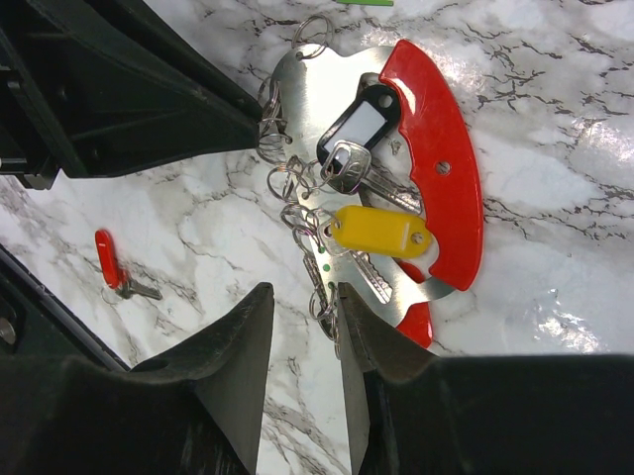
- From where this photo was taken, how far away is point [430, 161]? Answer in a sentence.
- Point [430, 161] lies at roughly 0.178 m from the camera.
- Which is farther out, point [416, 277] or point [177, 248]? Answer in a sentence.
- Between point [177, 248] and point [416, 277], the one that lies farther from the camera is point [177, 248].
- What depth would a depth sensor at the camera report for point [140, 273]? Answer in a sentence.
- Point [140, 273] lies at roughly 0.300 m from the camera.
- Is it point [259, 294] or point [237, 142] that's farther from the camera? Answer in a sentence.
- Comparing how far point [259, 294] and point [237, 142] are from the camera, the farther is point [237, 142].
